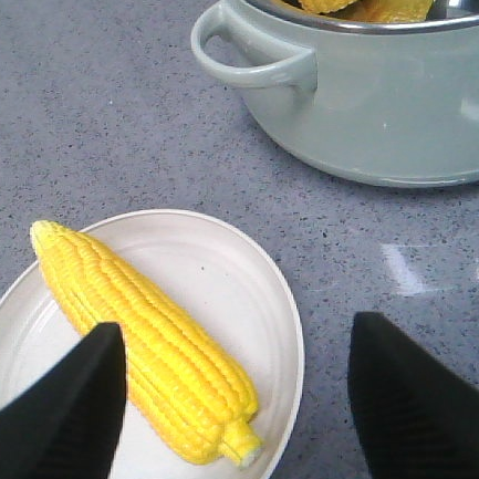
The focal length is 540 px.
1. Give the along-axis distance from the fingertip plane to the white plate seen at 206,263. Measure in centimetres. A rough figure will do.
Estimated 21cm.
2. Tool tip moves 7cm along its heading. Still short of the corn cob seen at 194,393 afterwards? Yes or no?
Yes
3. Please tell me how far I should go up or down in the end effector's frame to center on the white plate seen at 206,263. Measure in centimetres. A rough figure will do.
It's 8cm down in the gripper's frame.
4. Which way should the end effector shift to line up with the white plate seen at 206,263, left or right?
Going by the photo, left.
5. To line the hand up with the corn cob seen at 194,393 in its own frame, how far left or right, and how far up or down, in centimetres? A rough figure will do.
You'd move 2cm left and 10cm down.
